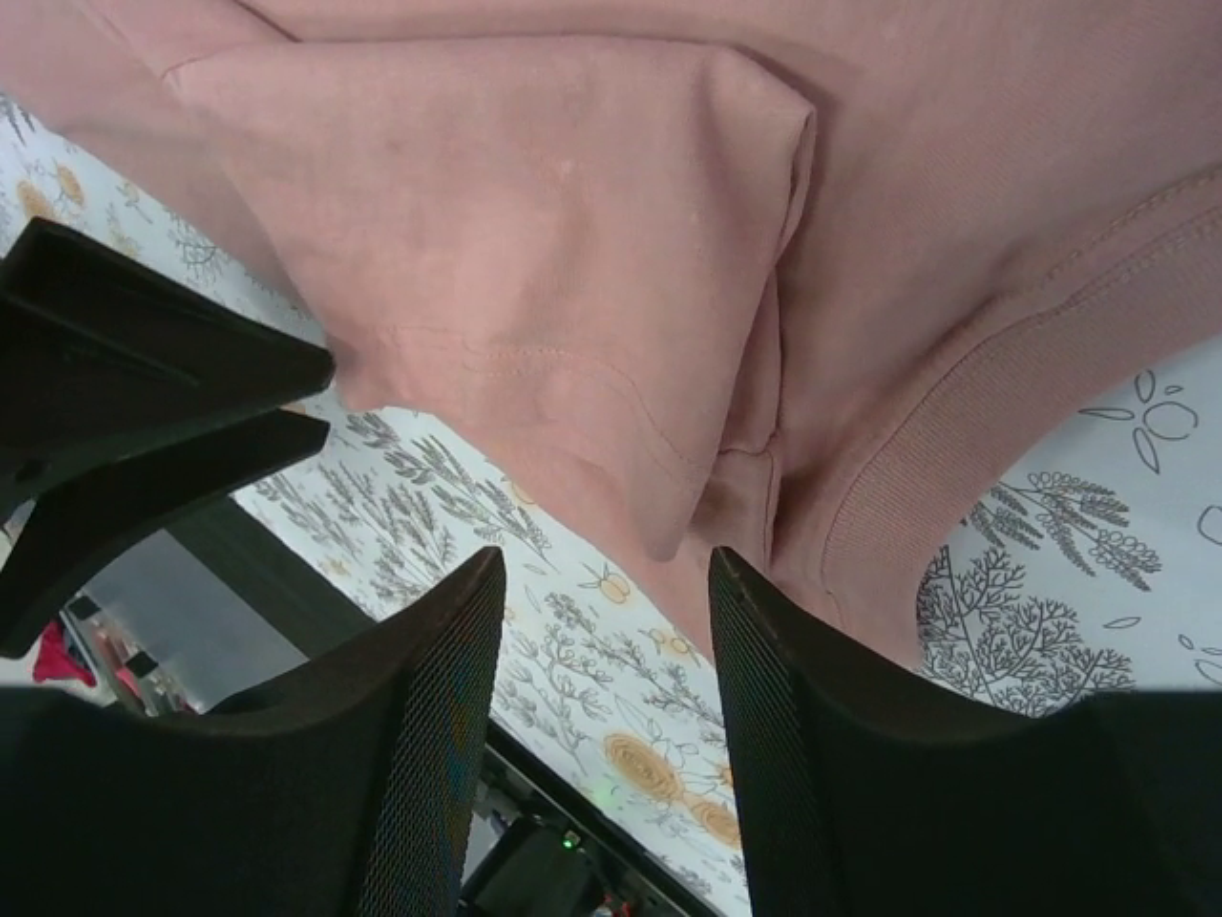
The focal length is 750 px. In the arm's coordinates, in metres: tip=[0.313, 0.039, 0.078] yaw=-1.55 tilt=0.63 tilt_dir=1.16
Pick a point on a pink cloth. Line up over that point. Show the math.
Pink cloth: pixel (753, 272)
Going straight down, the gripper lands at: (681, 485)
Offset right in the picture ≈ 0.006 m
Offset up in the picture ≈ 0.047 m
Picture right, in the arm's axes = (cos(yaw), sin(yaw)) = (cos(-1.55), sin(-1.55)) = (0.021, -1.000)
Picture up, in the arm's axes = (-sin(yaw), cos(yaw)) = (1.000, 0.021)
Move = offset right * picture right + offset up * picture up = 0.006 * (0.021, -1.000) + 0.047 * (1.000, 0.021) = (0.047, -0.005) m
Goal = tip + move = (0.313, 0.039) + (0.047, -0.005) = (0.360, 0.034) m
Distance to move = sqrt(0.047^2 + (-0.005)^2) = 0.047 m
Already lined up (within 0.02 m)? 0.047 >= 0.02, so no
